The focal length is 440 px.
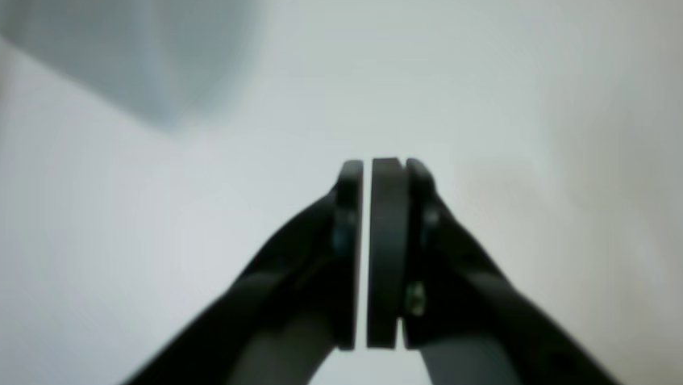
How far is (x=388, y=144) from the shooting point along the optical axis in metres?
0.230

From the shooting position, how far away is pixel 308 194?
0.732 feet

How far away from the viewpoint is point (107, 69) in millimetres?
257

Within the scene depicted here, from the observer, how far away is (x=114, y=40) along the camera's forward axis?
0.863 feet

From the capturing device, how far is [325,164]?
0.747 ft

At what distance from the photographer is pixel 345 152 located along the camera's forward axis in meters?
0.229

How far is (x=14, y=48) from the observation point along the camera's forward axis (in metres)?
0.263
